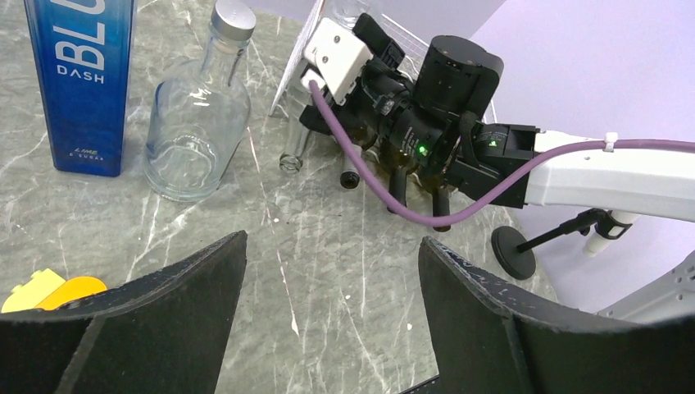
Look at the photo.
Q: How far does point 558,161 lie from the point of view of this shot? Round it.
A: roughly 31 centimetres
Q: Point 558,161 is how far from point 541,93? Round it.
A: roughly 59 centimetres
Q: Estimate the distance between the camera and point 483,205. Round it.
A: roughly 34 centimetres
Q: How far off is point 510,235 from whoever took this picture? Round it.
A: roughly 74 centimetres
Q: If I'm looking through this camera, how far away is point 427,272? Round it.
A: roughly 13 centimetres
Q: Work out how far point 541,93 is from the camera's viewpoint. Round it.
A: roughly 80 centimetres
Q: Who's closer to the camera, point 418,295 or point 431,88?
A: point 431,88
Q: Distance between point 427,272 and point 418,295 please
Round it.
A: roughly 44 centimetres
